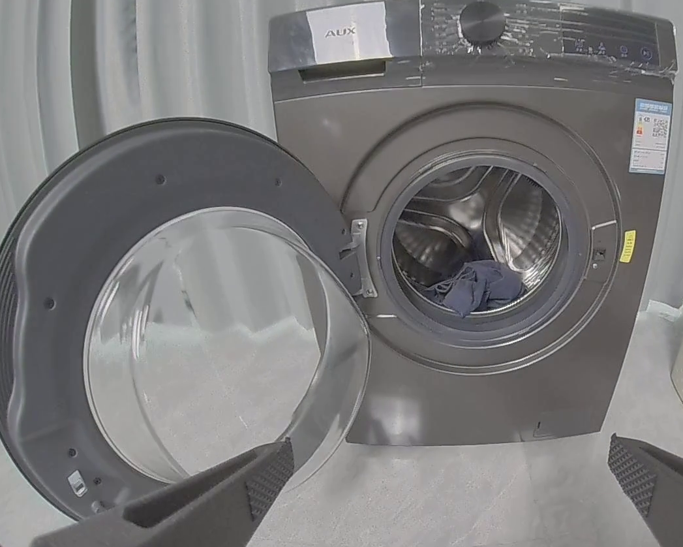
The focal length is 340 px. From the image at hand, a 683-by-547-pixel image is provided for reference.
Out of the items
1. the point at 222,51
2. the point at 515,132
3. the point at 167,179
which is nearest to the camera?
the point at 167,179

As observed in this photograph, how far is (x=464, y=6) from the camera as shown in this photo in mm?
349

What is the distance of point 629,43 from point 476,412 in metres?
0.696

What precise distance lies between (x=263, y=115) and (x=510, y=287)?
869 millimetres

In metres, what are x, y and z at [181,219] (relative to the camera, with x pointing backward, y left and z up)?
(-0.302, 0.143, 0.046)

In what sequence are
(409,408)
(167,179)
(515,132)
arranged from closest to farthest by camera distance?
(167,179) → (515,132) → (409,408)

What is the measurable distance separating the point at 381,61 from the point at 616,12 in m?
0.336

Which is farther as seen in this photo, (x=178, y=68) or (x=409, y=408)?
(x=178, y=68)

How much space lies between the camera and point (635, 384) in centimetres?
67.2

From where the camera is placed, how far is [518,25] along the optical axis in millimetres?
334

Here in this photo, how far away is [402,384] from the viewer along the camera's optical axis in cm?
62.4

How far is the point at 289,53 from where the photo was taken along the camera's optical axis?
428mm

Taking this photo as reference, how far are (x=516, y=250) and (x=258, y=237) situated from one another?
0.621 m

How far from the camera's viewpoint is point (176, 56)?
97.8 centimetres

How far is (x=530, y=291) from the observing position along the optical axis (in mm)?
561

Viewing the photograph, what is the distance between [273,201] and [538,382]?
1.813ft

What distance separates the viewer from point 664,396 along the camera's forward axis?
1.956 ft

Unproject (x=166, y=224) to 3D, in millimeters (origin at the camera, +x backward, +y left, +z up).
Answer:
(-293, 153, 41)

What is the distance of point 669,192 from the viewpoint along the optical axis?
77.7cm

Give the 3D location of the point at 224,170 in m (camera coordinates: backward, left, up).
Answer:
(-0.324, 0.115, 0.096)

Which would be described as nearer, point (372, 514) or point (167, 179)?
point (167, 179)

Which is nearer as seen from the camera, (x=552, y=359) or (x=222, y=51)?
(x=552, y=359)

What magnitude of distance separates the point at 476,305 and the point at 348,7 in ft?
1.764
